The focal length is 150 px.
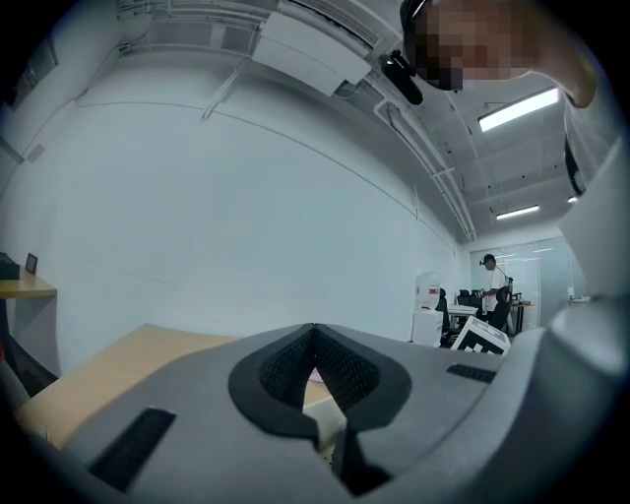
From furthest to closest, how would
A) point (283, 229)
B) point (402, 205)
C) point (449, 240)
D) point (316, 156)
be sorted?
point (449, 240) → point (402, 205) → point (316, 156) → point (283, 229)

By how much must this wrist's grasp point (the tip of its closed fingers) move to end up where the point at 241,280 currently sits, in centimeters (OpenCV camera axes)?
(-39.8, 10.5, 63.7)

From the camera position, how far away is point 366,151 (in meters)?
1.563

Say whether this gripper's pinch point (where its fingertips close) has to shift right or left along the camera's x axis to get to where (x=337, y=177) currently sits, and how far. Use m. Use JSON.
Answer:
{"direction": "right", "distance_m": 0.193}

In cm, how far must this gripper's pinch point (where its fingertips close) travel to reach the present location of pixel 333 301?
96.8

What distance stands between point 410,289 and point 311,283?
1.415 metres

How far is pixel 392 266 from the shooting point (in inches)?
57.04

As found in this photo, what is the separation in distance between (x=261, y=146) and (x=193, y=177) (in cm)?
50.8

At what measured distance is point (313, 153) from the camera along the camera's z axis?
3.679ft

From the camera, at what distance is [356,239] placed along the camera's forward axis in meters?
1.222

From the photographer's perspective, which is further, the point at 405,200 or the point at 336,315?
the point at 405,200

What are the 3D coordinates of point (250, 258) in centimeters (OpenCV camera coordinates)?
(-35.2, 4.2, 78.6)

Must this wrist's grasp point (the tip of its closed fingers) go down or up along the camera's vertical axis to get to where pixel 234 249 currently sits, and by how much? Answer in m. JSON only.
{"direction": "up", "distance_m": 0.060}

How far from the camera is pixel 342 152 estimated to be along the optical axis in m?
1.320

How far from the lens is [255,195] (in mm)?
843

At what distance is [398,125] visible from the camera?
1236 mm

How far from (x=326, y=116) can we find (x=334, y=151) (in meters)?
0.544

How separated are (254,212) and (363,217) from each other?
0.943 metres

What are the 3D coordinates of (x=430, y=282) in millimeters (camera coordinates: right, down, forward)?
(1436, 386, 1540)

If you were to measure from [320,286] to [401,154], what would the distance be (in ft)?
8.996

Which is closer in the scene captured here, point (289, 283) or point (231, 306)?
point (231, 306)

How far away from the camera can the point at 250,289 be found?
76.1cm

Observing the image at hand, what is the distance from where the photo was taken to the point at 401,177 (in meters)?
1.932

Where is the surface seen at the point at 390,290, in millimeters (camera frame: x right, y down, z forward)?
(775, 409, 1389)

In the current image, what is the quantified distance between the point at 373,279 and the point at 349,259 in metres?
0.334

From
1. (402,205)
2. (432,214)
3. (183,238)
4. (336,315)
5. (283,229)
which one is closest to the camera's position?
(183,238)
